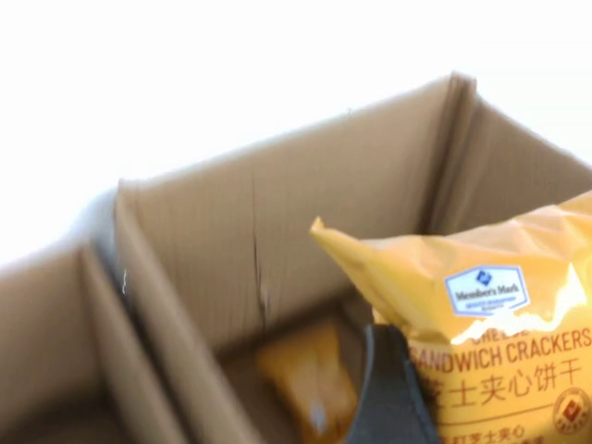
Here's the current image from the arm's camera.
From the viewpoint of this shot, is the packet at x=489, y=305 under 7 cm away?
Nope.

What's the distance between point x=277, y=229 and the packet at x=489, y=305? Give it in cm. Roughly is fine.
29 cm.

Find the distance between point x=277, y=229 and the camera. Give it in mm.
379 mm.

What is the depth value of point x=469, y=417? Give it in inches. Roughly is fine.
4 in.

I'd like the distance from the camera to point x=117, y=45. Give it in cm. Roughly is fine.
26 cm.

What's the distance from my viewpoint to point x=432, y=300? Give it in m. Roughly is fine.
0.09 m.

